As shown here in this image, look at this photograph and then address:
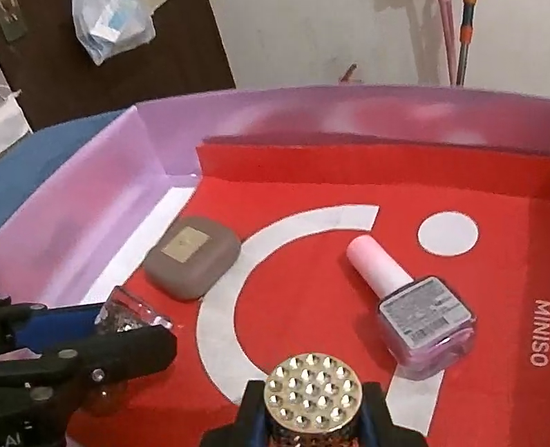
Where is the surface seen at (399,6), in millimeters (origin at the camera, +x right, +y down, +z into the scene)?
(349, -659, 1108)

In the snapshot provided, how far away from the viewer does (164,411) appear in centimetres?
17.5

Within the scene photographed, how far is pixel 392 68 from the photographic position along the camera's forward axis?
1.259 m

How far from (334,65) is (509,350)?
4.371 feet

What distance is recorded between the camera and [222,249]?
0.229m

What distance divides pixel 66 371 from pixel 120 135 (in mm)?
216

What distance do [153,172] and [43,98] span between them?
712 millimetres

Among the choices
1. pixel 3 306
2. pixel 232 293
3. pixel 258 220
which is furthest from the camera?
pixel 258 220

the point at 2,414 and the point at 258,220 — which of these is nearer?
the point at 2,414

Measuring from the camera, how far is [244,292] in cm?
22.0

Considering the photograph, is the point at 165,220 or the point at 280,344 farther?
the point at 165,220

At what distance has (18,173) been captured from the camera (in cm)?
49.7

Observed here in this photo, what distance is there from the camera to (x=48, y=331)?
6.45 inches

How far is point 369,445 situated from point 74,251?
0.246 metres

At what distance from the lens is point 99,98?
3.243ft

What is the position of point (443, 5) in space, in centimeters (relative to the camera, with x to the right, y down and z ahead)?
(43.1, -60.6, 97.5)

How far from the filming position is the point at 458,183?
8.92 inches

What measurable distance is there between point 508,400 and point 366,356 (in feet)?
0.210

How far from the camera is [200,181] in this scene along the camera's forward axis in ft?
1.049

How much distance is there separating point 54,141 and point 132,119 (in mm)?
310

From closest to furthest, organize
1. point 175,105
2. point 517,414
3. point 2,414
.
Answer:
point 2,414, point 517,414, point 175,105

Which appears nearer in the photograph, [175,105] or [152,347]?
[152,347]

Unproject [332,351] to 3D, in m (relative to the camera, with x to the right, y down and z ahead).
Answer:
(0.025, 0.056, 0.179)
